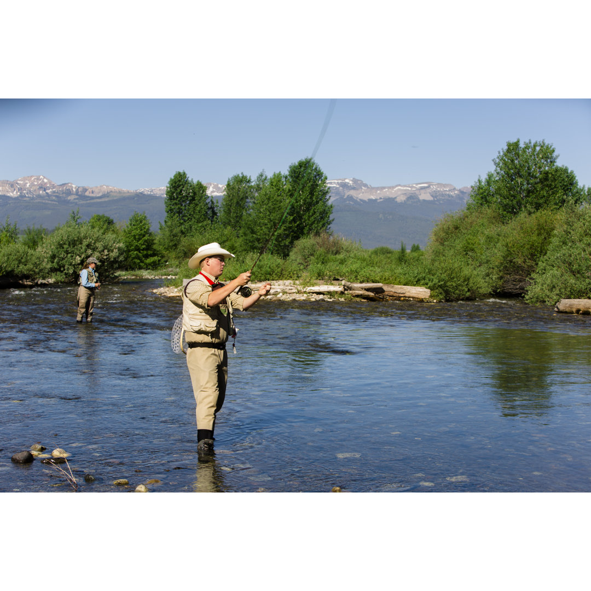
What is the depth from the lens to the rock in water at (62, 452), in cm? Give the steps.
Opposite edges: (51, 453), (70, 453)
Actual span parallel to the image plane ≈ 18.4 cm
Span in pixels = 70 - 51 = 19 px
Focal length ≈ 600 px
Distance = focal length × actual span / span in pixels = 600 × 18.4 / 19 = 581.1 cm
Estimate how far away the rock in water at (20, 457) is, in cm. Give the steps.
Opposite edges: (10, 458), (33, 458)
Actual span parallel to the image plane ≈ 21.1 cm
Span in pixels = 33 - 10 = 23 px
Distance = focal length × actual span / span in pixels = 600 × 21.1 / 23 = 550.4 cm
